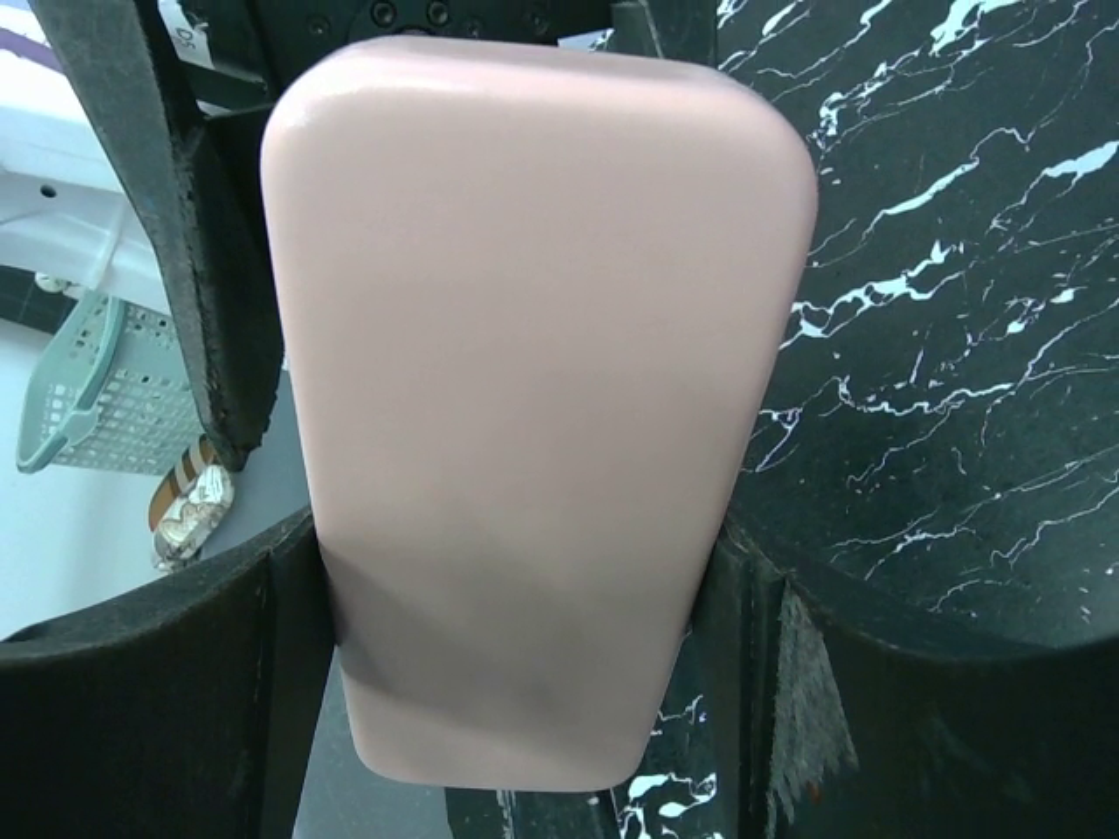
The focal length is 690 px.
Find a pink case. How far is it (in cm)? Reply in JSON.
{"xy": [537, 245], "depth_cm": 8.5}
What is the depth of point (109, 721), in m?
0.064
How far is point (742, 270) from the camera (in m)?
0.088
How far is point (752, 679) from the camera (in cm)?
10.7
